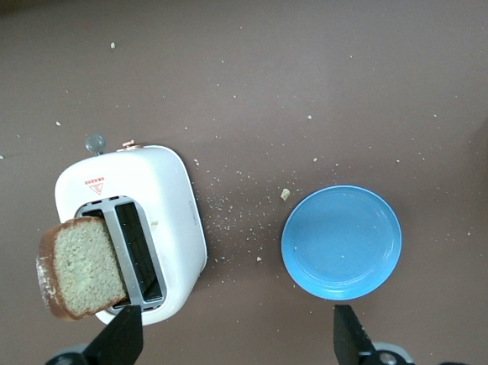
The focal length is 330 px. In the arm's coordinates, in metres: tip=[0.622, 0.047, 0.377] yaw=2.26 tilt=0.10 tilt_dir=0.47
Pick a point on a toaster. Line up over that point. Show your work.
Toaster: pixel (160, 202)
Going straight down, the gripper lands at: (258, 182)
Gap right in the image ≈ -0.114 m
Gap up in the image ≈ 0.005 m (as if seen from straight overhead; perspective puts the point's pixel below the landing spot)
Image right, in the arm's axes = (cos(yaw), sin(yaw)) = (cos(2.26), sin(2.26)) = (-0.636, 0.772)
Image up, in the arm's axes = (-sin(yaw), cos(yaw)) = (-0.772, -0.636)
Move = gap right * image right + gap up * image up = -0.114 * (-0.636, 0.772) + 0.005 * (-0.772, -0.636) = (0.069, -0.091) m
Target = tip + move = (0.622, 0.047) + (0.069, -0.091) = (0.691, -0.044) m
Length of the move = sqrt(0.069^2 + (-0.091)^2) = 0.114 m
Lined up to begin with (within 0.02 m)? 0.114 >= 0.02, so no
